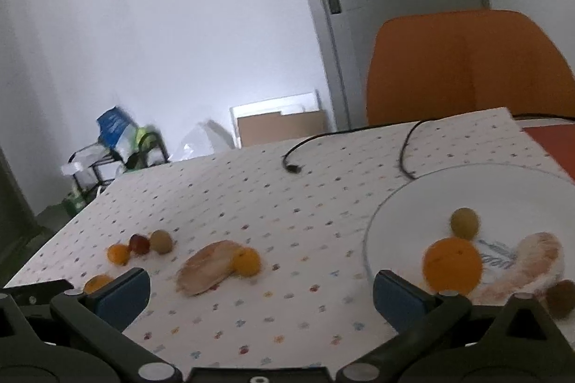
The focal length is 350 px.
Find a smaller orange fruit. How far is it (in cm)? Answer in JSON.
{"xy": [248, 264], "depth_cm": 30.0}
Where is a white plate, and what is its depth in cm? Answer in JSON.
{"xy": [515, 202], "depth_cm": 25.3}
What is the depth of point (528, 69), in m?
0.543
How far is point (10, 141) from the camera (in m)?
2.246
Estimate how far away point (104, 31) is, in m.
1.786
